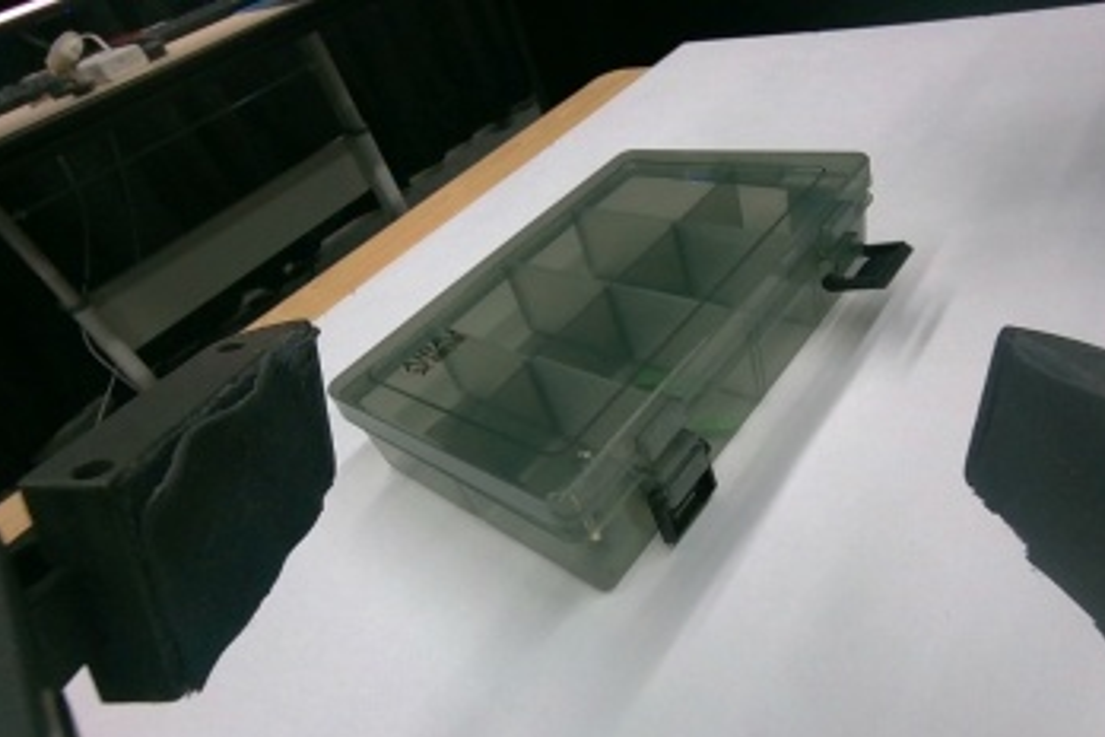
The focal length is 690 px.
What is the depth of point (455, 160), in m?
2.385
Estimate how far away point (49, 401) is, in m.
1.722
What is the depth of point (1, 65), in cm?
127.2
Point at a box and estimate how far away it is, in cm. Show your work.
Pixel: (557, 398)
Edge pixels: (453, 501), (868, 171)
Size in pixels = √((868 - 453)² + (501 - 171)²) = 530 px
Actual size ≈ 20.6 cm
Distance from the camera = focal length × actual size / size in pixels = 690 × 20.6 / 530 = 26.8 cm
